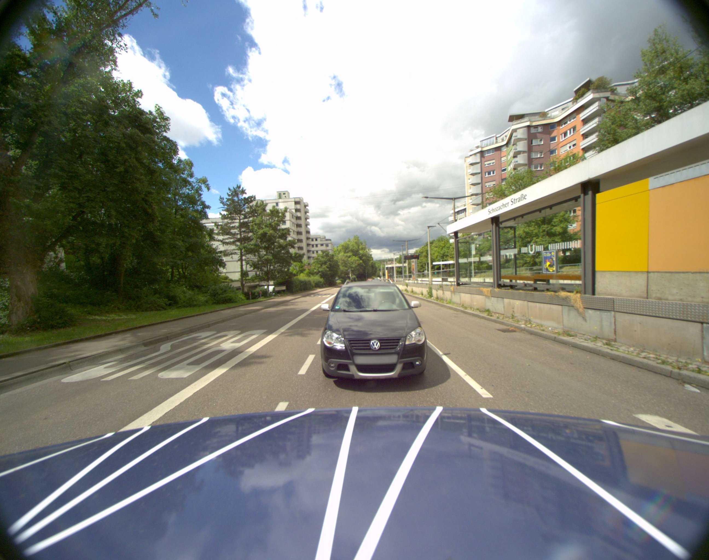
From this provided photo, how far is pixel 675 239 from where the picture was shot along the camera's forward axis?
3.79m

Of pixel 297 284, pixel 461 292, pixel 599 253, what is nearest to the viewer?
pixel 599 253

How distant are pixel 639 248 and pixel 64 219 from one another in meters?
15.2

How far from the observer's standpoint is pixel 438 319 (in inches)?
378

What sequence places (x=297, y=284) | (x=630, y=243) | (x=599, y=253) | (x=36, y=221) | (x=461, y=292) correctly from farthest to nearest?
(x=297, y=284), (x=461, y=292), (x=36, y=221), (x=599, y=253), (x=630, y=243)

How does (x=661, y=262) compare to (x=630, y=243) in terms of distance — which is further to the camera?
(x=630, y=243)

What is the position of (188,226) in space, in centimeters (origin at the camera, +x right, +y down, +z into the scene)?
(-1416, -475, 2108)

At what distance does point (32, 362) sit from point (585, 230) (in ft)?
39.9

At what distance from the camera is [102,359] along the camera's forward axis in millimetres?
5380

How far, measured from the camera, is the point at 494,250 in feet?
29.1

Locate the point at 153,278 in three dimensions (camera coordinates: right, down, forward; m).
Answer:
(-13.05, -0.30, 16.08)

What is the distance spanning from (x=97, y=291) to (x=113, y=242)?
27.0 feet

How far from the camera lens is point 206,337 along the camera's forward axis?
25.9ft

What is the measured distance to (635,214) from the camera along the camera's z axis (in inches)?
170

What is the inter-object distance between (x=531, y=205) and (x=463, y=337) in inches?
158

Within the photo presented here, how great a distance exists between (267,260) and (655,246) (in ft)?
77.6

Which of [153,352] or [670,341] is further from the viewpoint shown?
[153,352]

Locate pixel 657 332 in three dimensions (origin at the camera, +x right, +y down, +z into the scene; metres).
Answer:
(4.90, 0.81, 4.05)

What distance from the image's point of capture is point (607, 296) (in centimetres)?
488

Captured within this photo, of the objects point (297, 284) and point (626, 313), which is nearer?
point (626, 313)

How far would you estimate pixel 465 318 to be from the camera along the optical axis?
962 centimetres

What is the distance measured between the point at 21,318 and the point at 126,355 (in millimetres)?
5576

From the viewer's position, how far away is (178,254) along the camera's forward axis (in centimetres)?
1768
